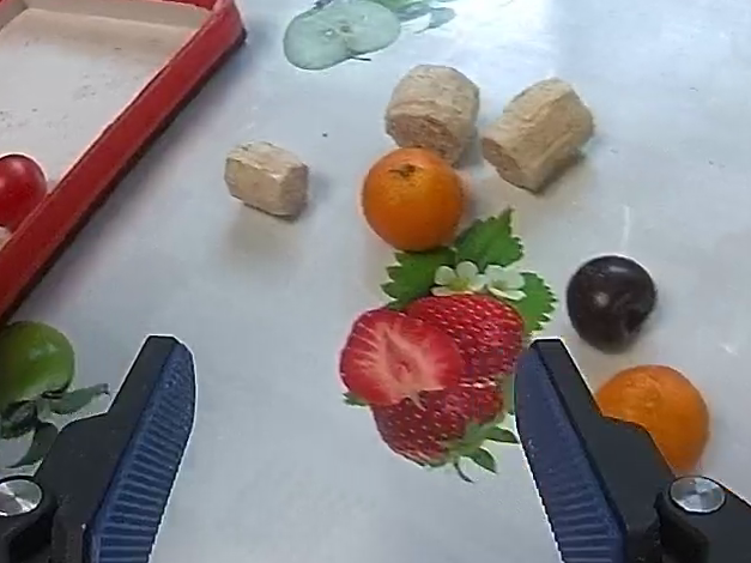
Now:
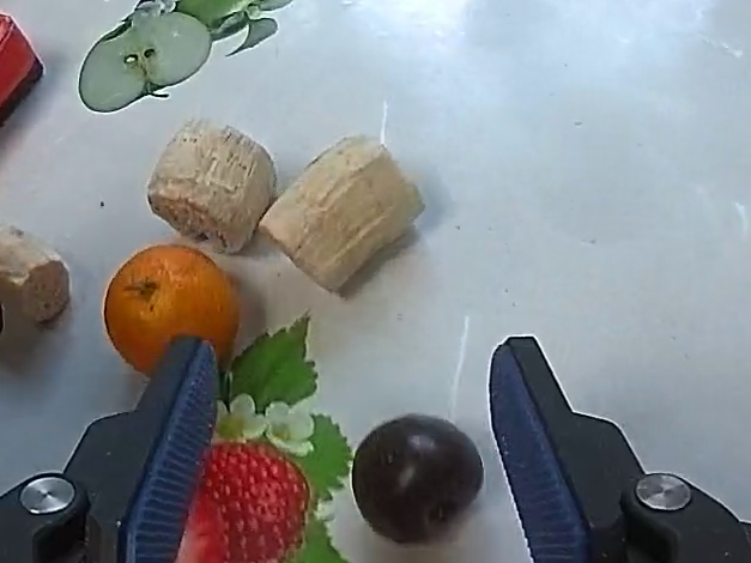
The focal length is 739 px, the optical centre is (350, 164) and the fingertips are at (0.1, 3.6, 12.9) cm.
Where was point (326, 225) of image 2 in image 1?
[533, 137]
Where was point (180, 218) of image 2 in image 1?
[412, 135]
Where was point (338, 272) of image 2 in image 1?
[538, 173]
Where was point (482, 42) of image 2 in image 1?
[617, 32]
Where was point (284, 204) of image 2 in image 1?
[504, 121]
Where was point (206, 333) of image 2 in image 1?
[445, 210]
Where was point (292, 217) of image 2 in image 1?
[510, 129]
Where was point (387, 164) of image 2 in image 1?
[574, 97]
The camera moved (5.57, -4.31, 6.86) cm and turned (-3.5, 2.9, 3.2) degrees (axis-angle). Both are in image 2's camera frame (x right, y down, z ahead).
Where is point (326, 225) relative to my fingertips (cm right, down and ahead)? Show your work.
Same point in image 1: (533, 137)
Lens distortion: small
Corrected for the turn = (533, 137) rotated by (3.5, -2.9, -3.2) degrees = (491, 83)
Shift in x = 491 - 326 = 165 px
Pixels from centre = 491 - 350 = 141 px
Depth = (focal length · move right - pixels from centre · move ahead) / shift = (739 · 5.57 - 141 · 6.86) / 165 = (4116.23 - 967.26) / 165 = 3148.97 / 165 = 19.1 cm
Right of the camera = (x - centre x) · depth / focal length = (326 - 350) · 19.1 / 739 = -0.6 cm
Down from the camera = (y - centre y) · depth / focal length = (225 - 164) · 19.1 / 739 = 1.6 cm
From the fingertips = (right, down, depth) - fingertips = (-0.6, 1.6, 19.1) - (0.1, 3.6, 12.9) = (-0.7, -2.0, 6.2) cm
If I closed now, would that point be between the fingertips? no
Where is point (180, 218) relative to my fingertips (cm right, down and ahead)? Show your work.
Same point in image 1: (412, 135)
Lens distortion: small
Corrected for the turn = (412, 135) rotated by (3.5, -2.9, -3.2) degrees = (372, 87)
Shift in x = 372 - 180 = 192 px
Pixels from centre = 372 - 350 = 22 px
Depth = (focal length · move right - pixels from centre · move ahead) / shift = (739 · 5.57 - 22 · 6.86) / 192 = (4116.23 - 150.92) / 192 = 3965.31 / 192 = 20.7 cm
Right of the camera ≈ -4.9 cm
Down from the camera ≈ 1.6 cm
From the fingertips = (right, down, depth) - fingertips = (-4.9, 1.6, 20.7) - (0.1, 3.6, 12.9) = (-5.0, -2.0, 7.8) cm
If I closed now, would that point be between the fingertips? no
